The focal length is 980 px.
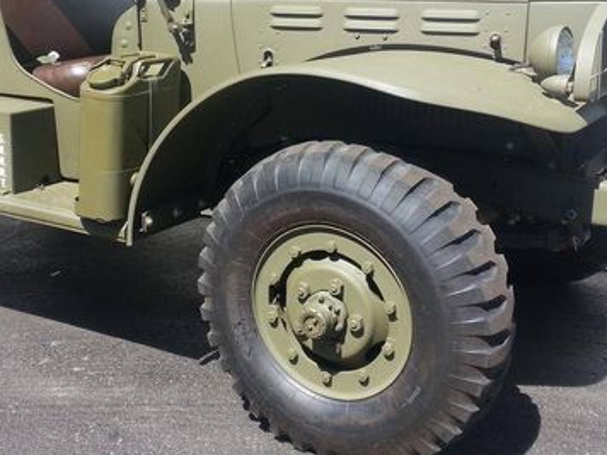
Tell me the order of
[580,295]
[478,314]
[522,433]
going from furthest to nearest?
[580,295] > [522,433] > [478,314]

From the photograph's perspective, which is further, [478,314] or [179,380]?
[179,380]

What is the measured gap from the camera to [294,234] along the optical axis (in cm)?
310

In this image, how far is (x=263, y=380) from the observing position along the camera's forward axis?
320 cm

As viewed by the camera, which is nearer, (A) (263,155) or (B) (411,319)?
(B) (411,319)

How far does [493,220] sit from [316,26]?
0.91 meters

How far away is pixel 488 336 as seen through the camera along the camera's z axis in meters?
2.84

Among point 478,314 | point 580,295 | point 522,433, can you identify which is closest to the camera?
point 478,314

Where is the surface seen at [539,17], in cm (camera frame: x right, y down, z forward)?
(73, -65, 303)

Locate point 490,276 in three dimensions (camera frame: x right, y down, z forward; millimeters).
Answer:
(528, 137, 2848)

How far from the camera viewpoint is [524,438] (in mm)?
3361

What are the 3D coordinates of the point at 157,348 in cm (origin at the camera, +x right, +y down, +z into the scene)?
(-60, 49, 403)

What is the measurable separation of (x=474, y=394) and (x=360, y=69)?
1005mm

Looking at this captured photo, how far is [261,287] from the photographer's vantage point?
3190 millimetres

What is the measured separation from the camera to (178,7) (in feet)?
11.6

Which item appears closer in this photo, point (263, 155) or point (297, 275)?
point (297, 275)

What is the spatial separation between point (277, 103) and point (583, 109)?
1.05 metres

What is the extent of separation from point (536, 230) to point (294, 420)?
3.76 feet

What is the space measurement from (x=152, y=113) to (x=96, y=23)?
1.13 meters

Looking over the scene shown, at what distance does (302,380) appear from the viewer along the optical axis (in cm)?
318

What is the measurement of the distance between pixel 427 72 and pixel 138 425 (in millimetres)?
1541

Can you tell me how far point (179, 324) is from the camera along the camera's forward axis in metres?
4.29

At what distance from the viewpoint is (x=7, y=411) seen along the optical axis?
136 inches
